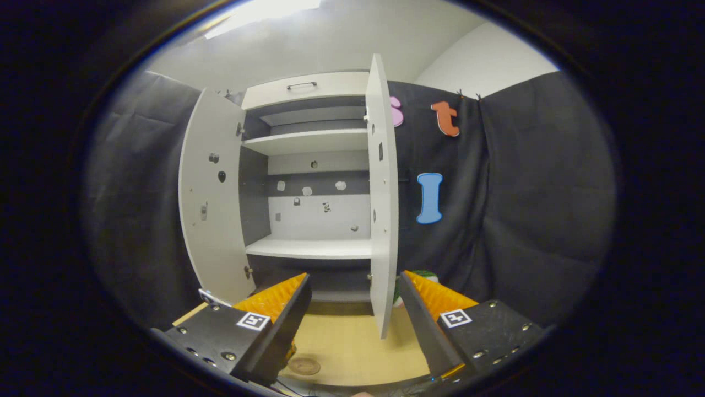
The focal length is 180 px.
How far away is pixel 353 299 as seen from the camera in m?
0.668

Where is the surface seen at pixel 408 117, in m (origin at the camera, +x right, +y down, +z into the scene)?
(0.315, -0.556, 0.868)

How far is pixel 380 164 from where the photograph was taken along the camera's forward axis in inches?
14.37

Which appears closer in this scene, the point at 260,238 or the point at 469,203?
the point at 260,238

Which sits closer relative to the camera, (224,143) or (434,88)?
(224,143)

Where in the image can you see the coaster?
[304, 365]

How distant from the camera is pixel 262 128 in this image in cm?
68.2

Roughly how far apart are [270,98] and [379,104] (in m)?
0.476

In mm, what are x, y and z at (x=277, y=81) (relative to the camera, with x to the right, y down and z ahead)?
(-310, -559, 503)

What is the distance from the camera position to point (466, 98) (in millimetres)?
864

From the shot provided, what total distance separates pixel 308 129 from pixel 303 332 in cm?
104.5

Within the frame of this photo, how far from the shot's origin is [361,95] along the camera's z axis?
52.2 centimetres

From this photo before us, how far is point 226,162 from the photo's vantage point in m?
0.454

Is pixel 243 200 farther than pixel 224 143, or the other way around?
pixel 243 200

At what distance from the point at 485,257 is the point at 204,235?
1439 millimetres

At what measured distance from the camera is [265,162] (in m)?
0.758

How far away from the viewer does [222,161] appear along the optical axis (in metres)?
0.433

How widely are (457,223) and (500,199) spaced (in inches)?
13.35
